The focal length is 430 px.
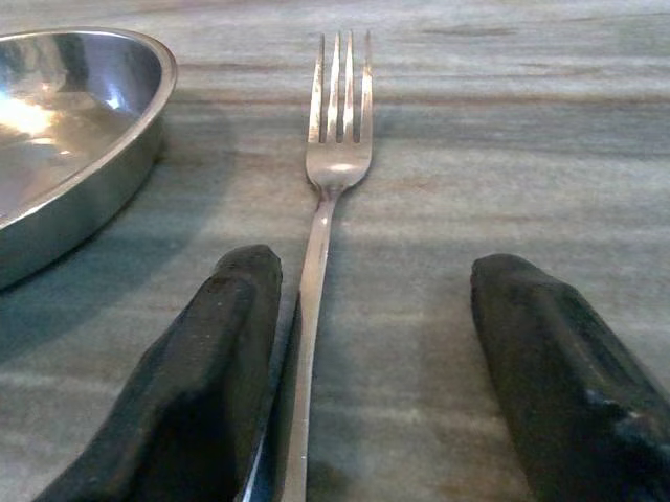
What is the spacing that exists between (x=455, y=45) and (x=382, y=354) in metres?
0.173

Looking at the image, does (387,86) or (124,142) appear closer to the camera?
(124,142)

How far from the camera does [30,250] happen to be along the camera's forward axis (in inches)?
4.48

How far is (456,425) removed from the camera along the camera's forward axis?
82mm

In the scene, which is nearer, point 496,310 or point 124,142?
point 496,310

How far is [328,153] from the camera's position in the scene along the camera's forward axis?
0.487ft

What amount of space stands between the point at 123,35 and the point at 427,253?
0.146 metres

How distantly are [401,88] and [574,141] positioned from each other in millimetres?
72

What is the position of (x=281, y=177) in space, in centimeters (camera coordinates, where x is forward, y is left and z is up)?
(14.3, 1.8, 2.2)

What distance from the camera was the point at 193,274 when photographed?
4.54 inches

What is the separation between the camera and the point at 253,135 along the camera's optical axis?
16.3cm

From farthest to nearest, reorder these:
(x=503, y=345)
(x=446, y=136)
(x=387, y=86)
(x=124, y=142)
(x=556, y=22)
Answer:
1. (x=556, y=22)
2. (x=387, y=86)
3. (x=446, y=136)
4. (x=124, y=142)
5. (x=503, y=345)

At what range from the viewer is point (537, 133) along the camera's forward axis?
14.9 centimetres

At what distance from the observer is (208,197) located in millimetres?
139

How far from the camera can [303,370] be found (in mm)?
92

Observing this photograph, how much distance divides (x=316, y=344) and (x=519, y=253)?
0.190 ft

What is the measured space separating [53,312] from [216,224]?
48mm

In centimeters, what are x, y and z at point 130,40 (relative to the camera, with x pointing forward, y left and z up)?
(16.3, 7.8, 7.8)

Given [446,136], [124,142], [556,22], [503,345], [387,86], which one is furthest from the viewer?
[556,22]

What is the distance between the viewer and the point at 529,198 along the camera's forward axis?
0.412 feet

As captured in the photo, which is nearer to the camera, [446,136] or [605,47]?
[446,136]

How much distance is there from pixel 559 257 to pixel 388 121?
0.082m

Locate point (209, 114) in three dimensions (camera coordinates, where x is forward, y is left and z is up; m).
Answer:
(0.178, 0.052, 0.054)
